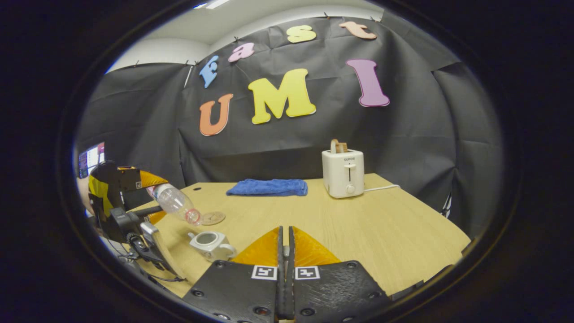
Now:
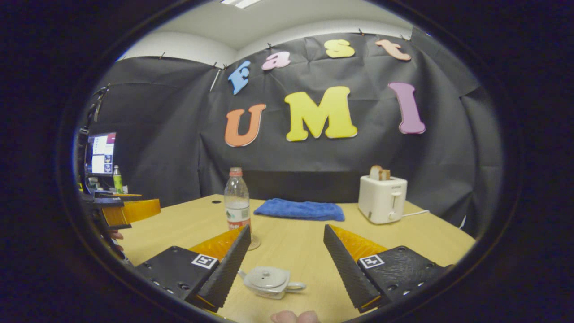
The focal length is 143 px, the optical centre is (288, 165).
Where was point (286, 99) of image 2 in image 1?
[249, 87]
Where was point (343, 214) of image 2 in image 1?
[305, 189]
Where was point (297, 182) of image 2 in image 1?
[265, 162]
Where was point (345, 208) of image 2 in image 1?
[310, 184]
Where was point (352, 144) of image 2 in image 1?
[312, 121]
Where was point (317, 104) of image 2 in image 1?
[277, 87]
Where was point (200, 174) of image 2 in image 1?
[183, 166]
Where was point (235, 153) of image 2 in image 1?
[209, 142]
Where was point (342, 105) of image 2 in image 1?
[300, 86]
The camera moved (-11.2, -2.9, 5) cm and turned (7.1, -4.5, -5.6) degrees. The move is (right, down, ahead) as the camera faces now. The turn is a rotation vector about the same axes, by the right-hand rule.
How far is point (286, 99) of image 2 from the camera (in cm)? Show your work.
In image 1: (249, 87)
Lens distortion: too large to triangulate
Estimated depth ~ 74.4 cm
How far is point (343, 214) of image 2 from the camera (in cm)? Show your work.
In image 1: (305, 189)
Lens distortion: too large to triangulate
Estimated depth ~ 50.5 cm
